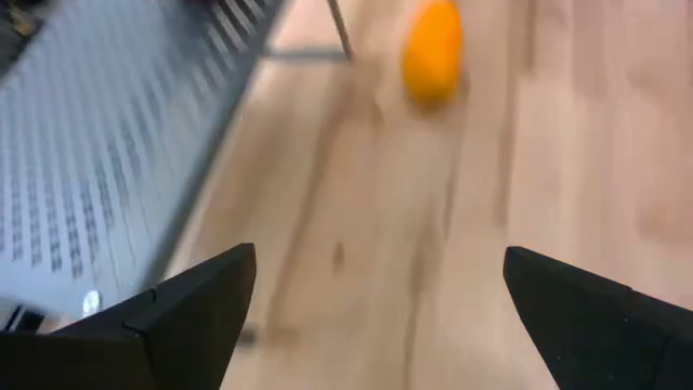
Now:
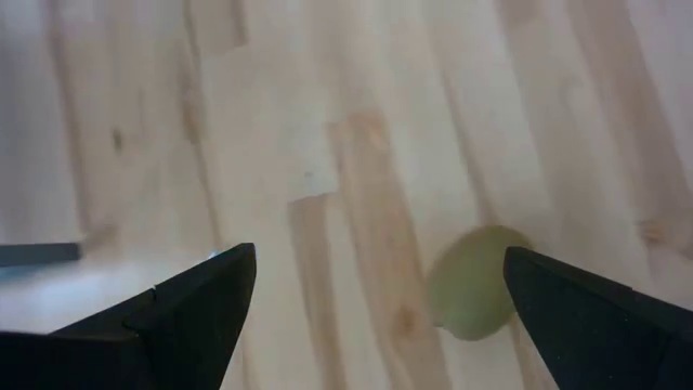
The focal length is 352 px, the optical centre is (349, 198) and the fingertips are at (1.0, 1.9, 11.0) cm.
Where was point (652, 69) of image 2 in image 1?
out of view
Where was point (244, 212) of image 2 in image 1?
out of view
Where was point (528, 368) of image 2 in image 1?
out of view
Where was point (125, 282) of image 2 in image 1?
out of view
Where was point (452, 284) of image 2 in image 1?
out of view
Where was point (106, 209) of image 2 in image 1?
[298, 315]
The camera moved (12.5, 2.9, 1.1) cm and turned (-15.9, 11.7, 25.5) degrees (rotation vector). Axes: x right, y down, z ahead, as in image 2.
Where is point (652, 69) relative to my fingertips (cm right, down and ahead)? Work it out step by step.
Match in image 1: out of view, so can't triangulate
Depth by eye ≈ 22.0 cm
Right of the camera ≈ 19.2 cm
Down from the camera ≈ -8.1 cm
Offset = (right, down, depth) − fingertips = (19.2, -8.1, 22.0) − (1.0, 1.9, 11.0) = (18.2, -10.0, 11.0) cm
Between the fingers? no
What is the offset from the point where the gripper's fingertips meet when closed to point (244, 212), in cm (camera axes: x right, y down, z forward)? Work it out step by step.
Match in image 1: out of view, so can't triangulate
Depth by eye ≈ 26.1 cm
Right of the camera = (x − centre x) × depth / focal length = (244 − 349) × 26.1 / 352 = -7.8 cm
Down from the camera = (y − centre y) × depth / focal length = (212 − 198) × 26.1 / 352 = 1.0 cm
Offset = (right, down, depth) − fingertips = (-7.8, 1.0, 26.1) − (1.0, 1.9, 11.0) = (-8.8, -0.9, 15.1) cm
Between the fingers? no
